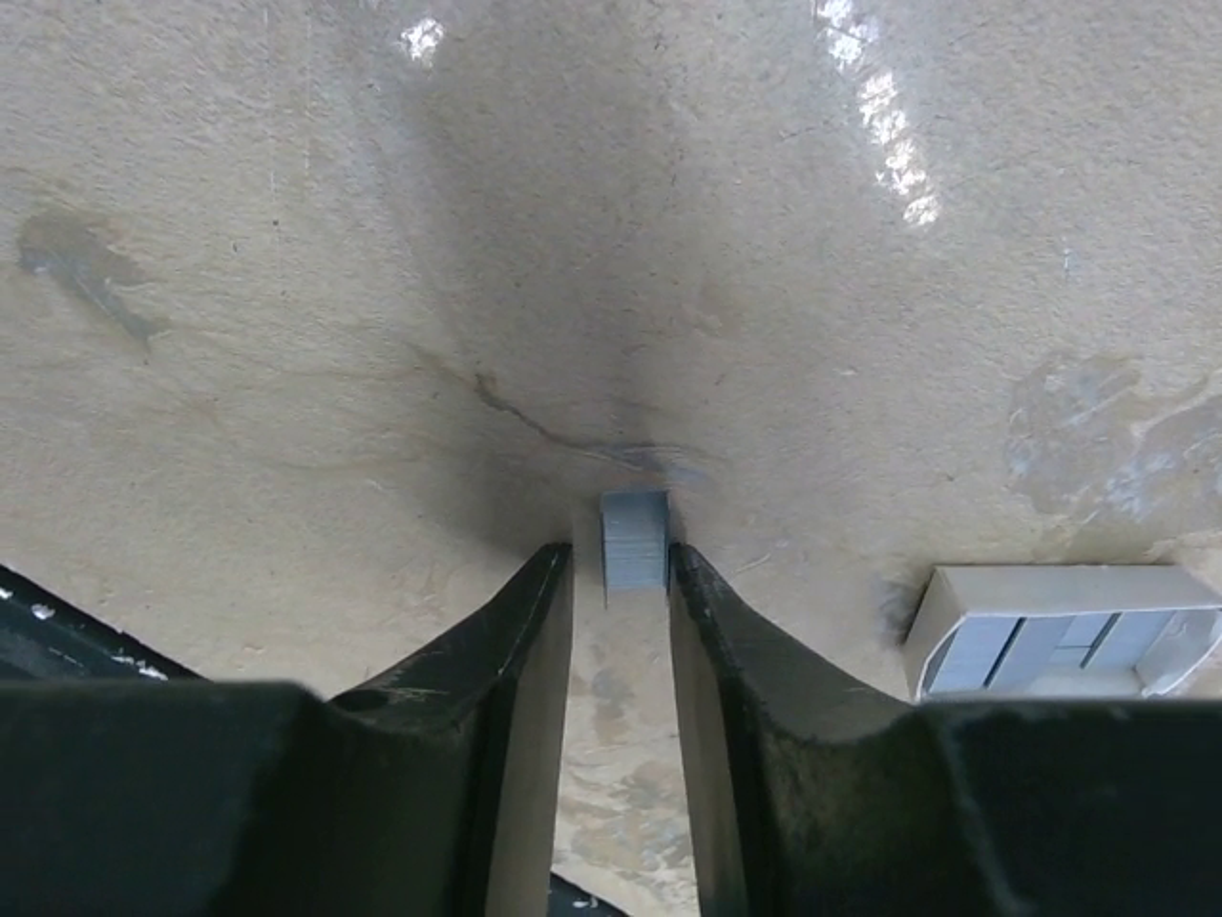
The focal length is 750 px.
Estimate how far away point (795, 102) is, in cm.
9.8
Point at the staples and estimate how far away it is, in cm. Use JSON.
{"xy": [636, 541], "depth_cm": 14.7}
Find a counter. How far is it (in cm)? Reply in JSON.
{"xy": [287, 287], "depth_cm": 11.2}
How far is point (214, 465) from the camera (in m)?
0.133
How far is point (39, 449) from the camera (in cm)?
12.9
